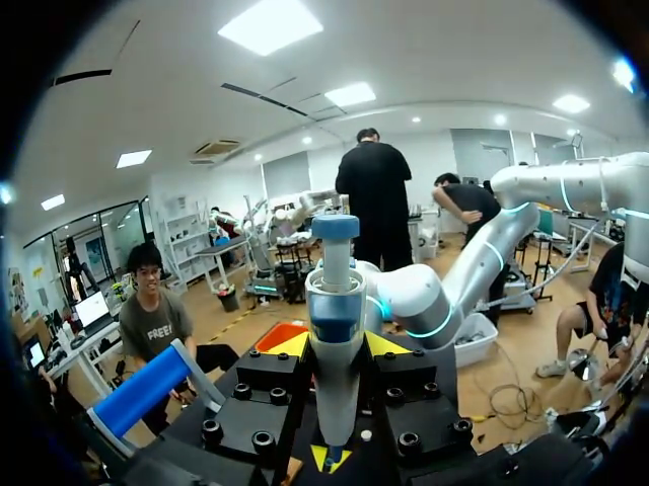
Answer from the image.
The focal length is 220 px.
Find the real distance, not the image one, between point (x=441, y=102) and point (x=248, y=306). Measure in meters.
4.229 m
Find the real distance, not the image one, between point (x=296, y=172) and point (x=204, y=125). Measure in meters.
3.486 m
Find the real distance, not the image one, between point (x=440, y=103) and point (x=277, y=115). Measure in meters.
2.586 m
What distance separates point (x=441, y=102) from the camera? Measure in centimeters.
249.8 cm
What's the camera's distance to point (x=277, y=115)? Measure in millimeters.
2713 mm
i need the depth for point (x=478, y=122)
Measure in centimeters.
310.2 cm
